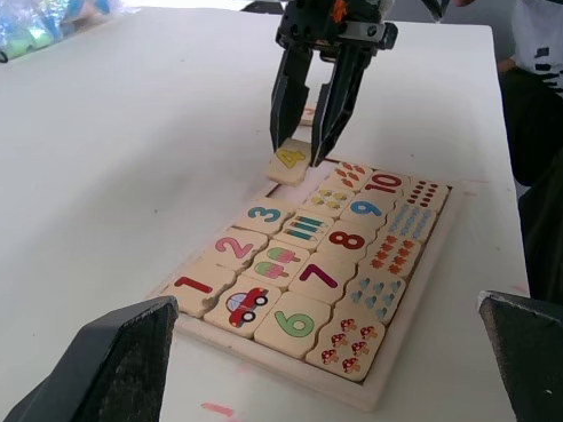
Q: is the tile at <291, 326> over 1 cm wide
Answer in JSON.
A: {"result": true}
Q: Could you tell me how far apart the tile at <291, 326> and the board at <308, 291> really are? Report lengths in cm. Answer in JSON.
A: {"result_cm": 2.6}
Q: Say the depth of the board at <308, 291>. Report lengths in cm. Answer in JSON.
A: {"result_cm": 24.0}
